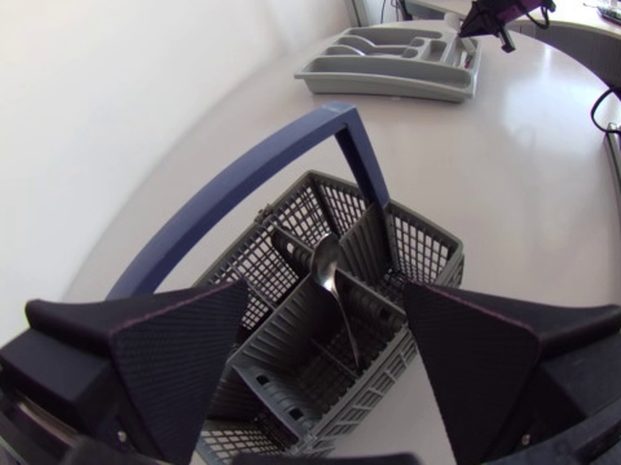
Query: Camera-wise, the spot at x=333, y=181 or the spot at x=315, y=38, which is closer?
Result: the spot at x=333, y=181
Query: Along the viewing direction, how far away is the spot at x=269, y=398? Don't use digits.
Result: one hundred seventy-eight millimetres
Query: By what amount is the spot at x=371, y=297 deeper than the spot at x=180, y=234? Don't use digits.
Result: eighty-one millimetres
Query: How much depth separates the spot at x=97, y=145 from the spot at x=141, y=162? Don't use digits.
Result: one hundred seven millimetres
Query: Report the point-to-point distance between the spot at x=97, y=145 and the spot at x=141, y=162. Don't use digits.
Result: one hundred twenty-six millimetres
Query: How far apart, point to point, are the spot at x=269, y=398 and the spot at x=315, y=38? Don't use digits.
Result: one thousand one hundred eighty-three millimetres
